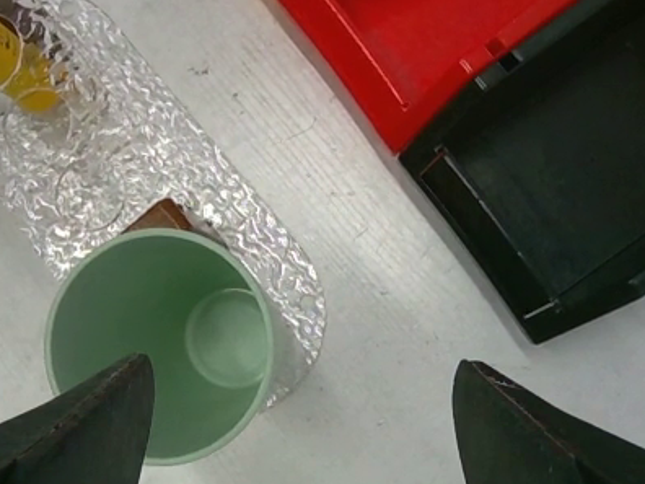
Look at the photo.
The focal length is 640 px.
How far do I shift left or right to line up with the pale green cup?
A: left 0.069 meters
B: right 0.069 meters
A
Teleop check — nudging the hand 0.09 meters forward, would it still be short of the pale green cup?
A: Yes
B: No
A
